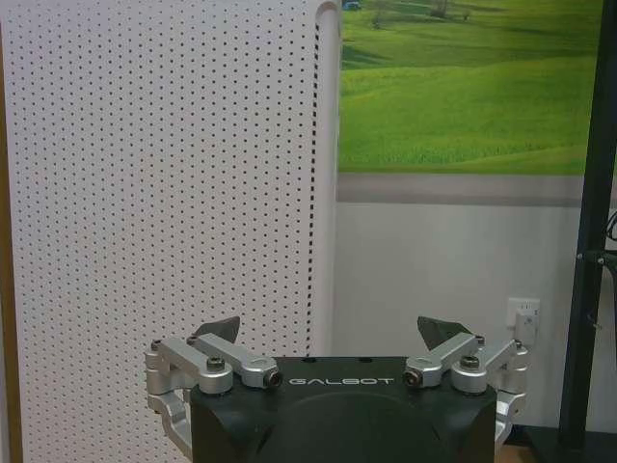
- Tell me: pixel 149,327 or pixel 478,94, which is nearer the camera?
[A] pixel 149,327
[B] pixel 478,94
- A
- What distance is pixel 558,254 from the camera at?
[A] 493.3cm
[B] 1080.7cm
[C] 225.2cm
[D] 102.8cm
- D
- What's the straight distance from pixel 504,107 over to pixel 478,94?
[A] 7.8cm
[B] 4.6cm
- A
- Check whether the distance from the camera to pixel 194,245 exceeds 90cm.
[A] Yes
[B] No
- B
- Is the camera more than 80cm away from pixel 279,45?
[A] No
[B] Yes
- A
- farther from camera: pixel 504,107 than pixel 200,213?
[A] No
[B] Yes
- B
